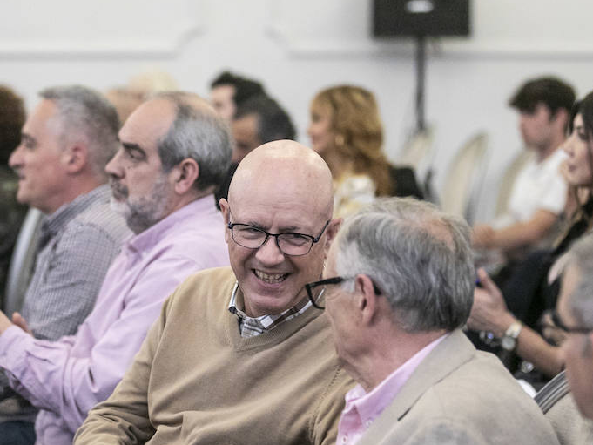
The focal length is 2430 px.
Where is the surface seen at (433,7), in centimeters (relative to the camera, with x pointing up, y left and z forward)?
(125, -79, 1418)

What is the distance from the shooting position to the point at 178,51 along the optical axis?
1481 centimetres

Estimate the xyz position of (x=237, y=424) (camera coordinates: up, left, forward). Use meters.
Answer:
(-0.34, 0.10, 4.03)

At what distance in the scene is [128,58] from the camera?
48.6ft

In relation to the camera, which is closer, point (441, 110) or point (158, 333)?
point (158, 333)

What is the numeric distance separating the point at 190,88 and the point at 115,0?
27.6 inches

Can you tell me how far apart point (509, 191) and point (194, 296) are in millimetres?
7914

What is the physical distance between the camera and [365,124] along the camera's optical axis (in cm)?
859

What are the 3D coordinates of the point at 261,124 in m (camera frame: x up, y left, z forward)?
(0.35, 0.13, 8.71)

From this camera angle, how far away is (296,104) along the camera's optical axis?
1496 centimetres

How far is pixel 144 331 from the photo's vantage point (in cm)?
497

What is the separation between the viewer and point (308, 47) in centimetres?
1487

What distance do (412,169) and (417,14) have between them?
526 centimetres

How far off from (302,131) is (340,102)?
647 cm

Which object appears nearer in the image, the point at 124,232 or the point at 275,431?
the point at 275,431

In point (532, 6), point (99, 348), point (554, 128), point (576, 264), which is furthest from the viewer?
point (532, 6)

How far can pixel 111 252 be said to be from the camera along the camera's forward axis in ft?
18.7

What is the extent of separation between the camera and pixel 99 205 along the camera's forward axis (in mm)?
5995

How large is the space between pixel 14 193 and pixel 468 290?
403 centimetres

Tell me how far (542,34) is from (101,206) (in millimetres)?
9351

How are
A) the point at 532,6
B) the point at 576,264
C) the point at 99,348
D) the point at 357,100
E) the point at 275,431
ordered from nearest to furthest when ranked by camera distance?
1. the point at 576,264
2. the point at 275,431
3. the point at 99,348
4. the point at 357,100
5. the point at 532,6

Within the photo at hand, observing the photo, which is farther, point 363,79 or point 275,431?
point 363,79

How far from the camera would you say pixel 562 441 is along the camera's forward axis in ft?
10.7
